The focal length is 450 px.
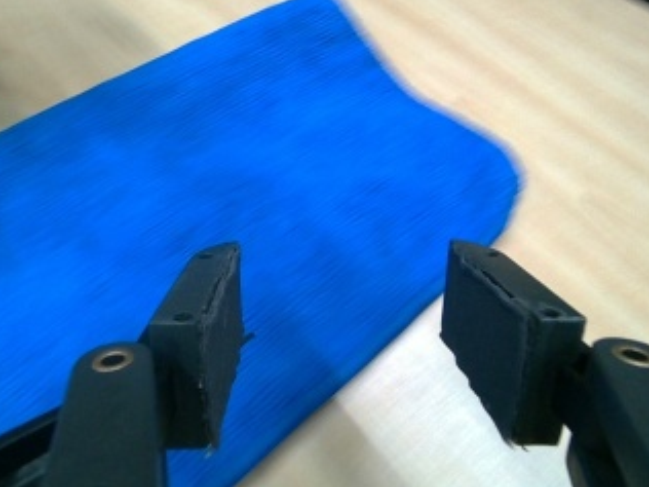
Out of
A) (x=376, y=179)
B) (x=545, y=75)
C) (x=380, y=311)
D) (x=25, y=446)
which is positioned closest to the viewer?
(x=25, y=446)

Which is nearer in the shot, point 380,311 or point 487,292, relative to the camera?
point 487,292

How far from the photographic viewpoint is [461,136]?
0.210m

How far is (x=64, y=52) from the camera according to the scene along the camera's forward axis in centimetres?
21.7

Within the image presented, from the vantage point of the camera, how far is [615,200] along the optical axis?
0.202 m

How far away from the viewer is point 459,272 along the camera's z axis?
93 mm

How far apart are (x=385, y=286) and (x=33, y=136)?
15.5 centimetres

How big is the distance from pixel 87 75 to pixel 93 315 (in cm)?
12.9

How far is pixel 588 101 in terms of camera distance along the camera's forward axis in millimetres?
240

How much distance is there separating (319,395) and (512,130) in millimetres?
160

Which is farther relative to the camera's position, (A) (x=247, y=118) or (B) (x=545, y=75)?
(B) (x=545, y=75)

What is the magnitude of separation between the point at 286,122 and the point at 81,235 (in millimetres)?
100

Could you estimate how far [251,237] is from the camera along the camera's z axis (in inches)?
6.67

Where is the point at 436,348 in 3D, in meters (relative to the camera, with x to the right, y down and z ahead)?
(0.038, 0.036, 0.155)

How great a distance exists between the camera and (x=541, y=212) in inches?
7.62

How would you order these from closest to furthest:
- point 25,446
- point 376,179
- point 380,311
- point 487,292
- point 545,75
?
point 25,446, point 487,292, point 380,311, point 376,179, point 545,75

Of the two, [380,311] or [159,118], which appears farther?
[159,118]

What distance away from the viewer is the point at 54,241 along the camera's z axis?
6.26 inches

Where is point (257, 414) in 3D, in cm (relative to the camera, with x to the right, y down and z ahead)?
(-2.0, 5.2, 13.5)

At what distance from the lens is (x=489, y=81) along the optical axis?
240mm

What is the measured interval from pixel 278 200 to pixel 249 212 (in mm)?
13

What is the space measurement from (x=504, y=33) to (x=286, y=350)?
0.763ft

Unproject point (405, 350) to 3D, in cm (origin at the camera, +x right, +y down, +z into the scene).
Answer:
(2.7, 3.6, 15.3)
